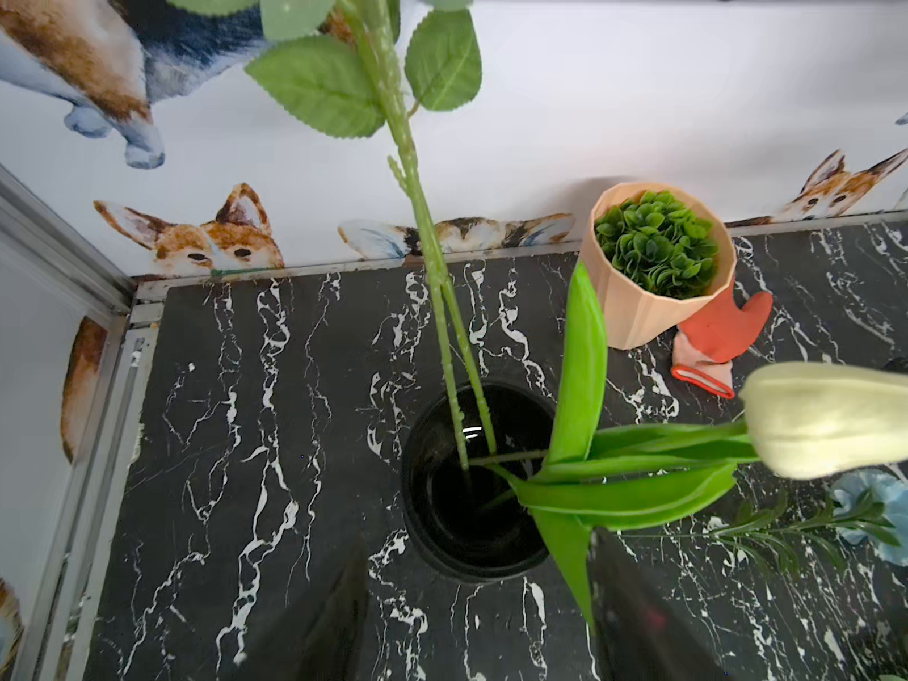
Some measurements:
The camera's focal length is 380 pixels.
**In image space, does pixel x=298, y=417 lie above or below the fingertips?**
Pixel x=298, y=417 appears above the fingertips in the picture.

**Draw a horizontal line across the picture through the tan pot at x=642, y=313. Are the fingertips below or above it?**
In the picture, the fingertips are below the tan pot at x=642, y=313.

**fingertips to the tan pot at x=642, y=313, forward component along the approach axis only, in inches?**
Measured along the approach axis, the fingertips are short of the tan pot by 9.6in.

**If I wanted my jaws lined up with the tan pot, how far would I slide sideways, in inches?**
Seen from the wrist camera, the tan pot is offset from the fingertips by 5.6in right.

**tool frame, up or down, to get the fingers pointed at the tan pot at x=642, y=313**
To aim directly at the tan pot at x=642, y=313, the end effector must shift, in its own frame, down.

